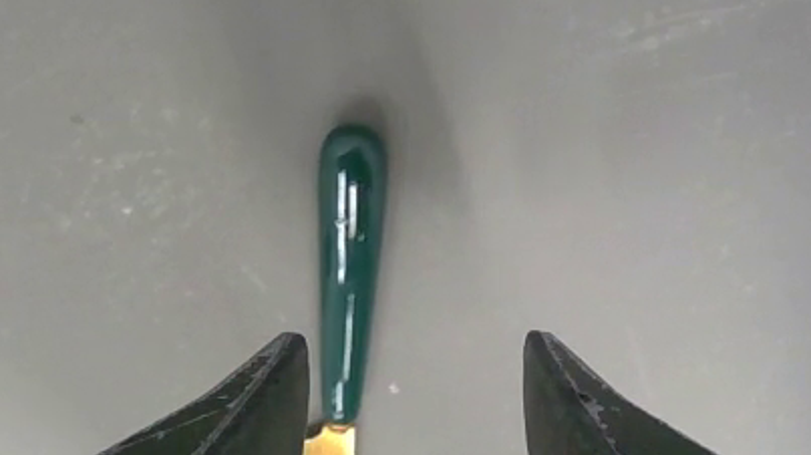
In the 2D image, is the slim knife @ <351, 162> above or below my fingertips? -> above
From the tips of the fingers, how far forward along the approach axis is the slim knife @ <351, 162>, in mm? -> about 35 millimeters
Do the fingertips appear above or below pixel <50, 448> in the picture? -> above
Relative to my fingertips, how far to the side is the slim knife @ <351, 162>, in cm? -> 1.3 centimeters to the left
